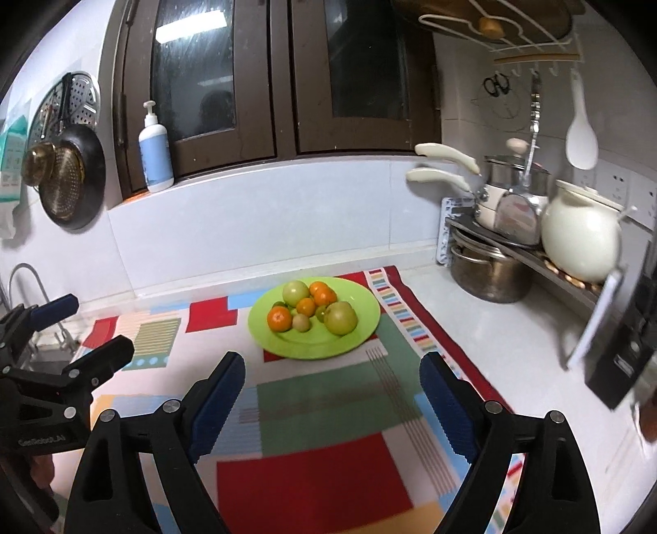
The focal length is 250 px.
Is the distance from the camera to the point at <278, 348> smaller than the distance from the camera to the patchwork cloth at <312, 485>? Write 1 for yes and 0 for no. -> 0
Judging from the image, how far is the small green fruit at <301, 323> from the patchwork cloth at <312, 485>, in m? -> roughly 0.239 m
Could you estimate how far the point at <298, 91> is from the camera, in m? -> roughly 0.401 m
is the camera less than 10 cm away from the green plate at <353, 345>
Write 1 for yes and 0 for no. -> 0
